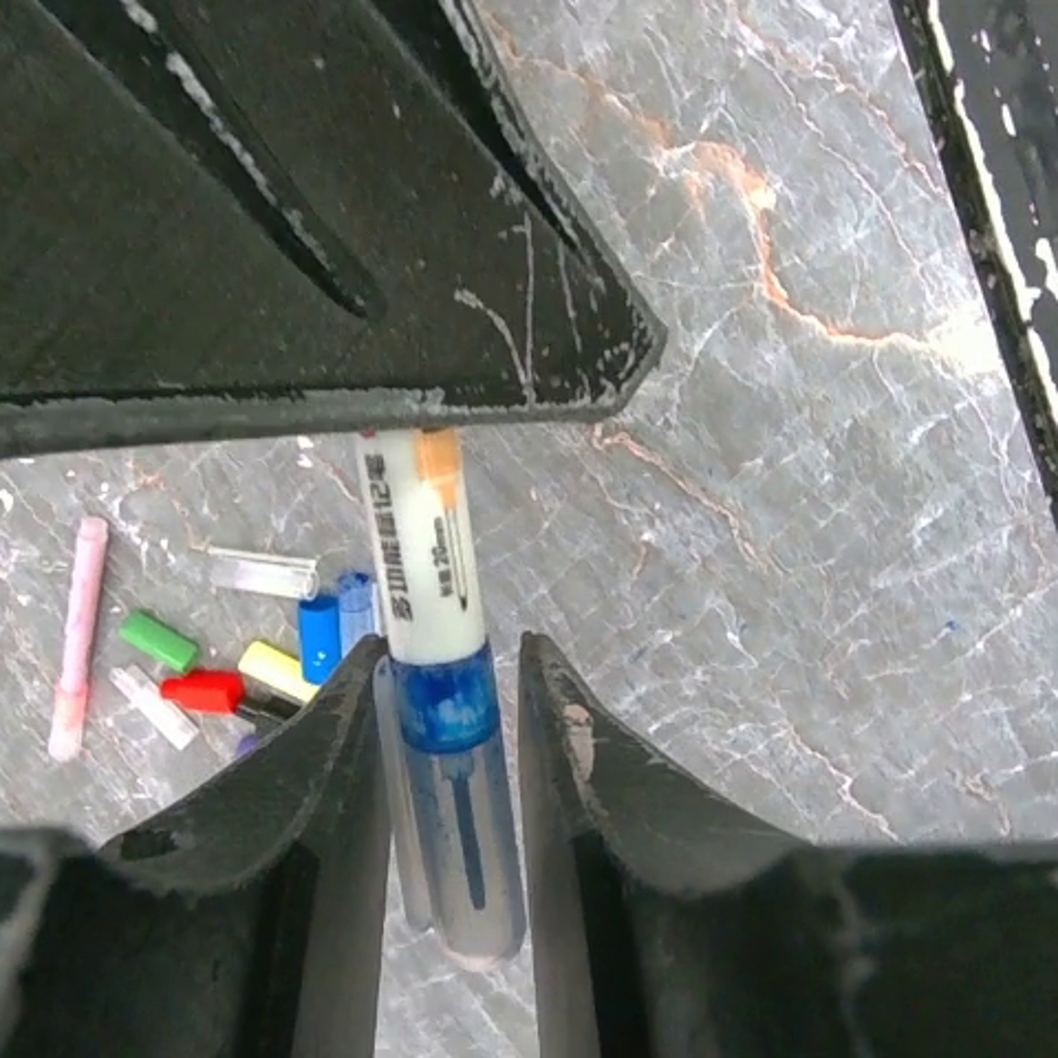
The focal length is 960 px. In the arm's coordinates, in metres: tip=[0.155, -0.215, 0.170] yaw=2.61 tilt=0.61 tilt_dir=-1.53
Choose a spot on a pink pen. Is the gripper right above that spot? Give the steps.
Pink pen: pixel (93, 534)
Where the gripper would land: (648, 405)
Offset right in the image ~ -0.213 m
Offset up in the image ~ -0.067 m
Image right, in the arm's axes = (cos(yaw), sin(yaw)) = (cos(2.61), sin(2.61)) = (-0.862, 0.507)
Image up, in the arm's axes = (-sin(yaw), cos(yaw)) = (-0.507, -0.862)
Move = offset right * image right + offset up * image up = -0.213 * (-0.862, 0.507) + (-0.067) * (-0.507, -0.862) = (0.218, -0.050) m
Target = tip + move = (0.155, -0.215) + (0.218, -0.050) = (0.373, -0.265) m
Length of the move = sqrt(0.218**2 + (-0.050)**2) = 0.224 m
Lined up (within 0.02 m)? 0.224 >= 0.02, so no
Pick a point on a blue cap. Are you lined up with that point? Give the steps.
Blue cap: pixel (320, 644)
Where the gripper would land: (648, 405)
Offset right in the image ~ -0.111 m
Offset up in the image ~ -0.095 m
Image right, in the arm's axes = (cos(yaw), sin(yaw)) = (cos(2.61), sin(2.61)) = (-0.862, 0.507)
Image up, in the arm's axes = (-sin(yaw), cos(yaw)) = (-0.507, -0.862)
Move = offset right * image right + offset up * image up = -0.111 * (-0.862, 0.507) + (-0.095) * (-0.507, -0.862) = (0.144, 0.026) m
Target = tip + move = (0.155, -0.215) + (0.144, 0.026) = (0.299, -0.189) m
Length of the move = sqrt(0.144**2 + 0.026**2) = 0.146 m
Lined up (within 0.02 m)? 0.146 >= 0.02, so no
